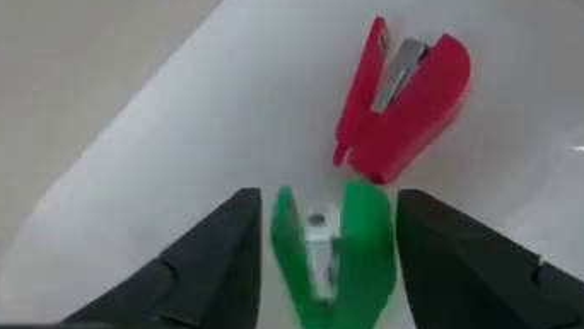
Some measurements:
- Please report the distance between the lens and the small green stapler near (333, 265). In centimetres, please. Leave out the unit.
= 10.5
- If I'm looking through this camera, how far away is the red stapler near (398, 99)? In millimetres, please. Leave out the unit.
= 141
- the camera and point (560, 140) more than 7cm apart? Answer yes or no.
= yes
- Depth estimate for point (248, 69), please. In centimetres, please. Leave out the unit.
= 17.0
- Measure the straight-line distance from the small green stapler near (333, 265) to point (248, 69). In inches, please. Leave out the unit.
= 3.3
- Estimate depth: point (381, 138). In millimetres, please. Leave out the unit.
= 141
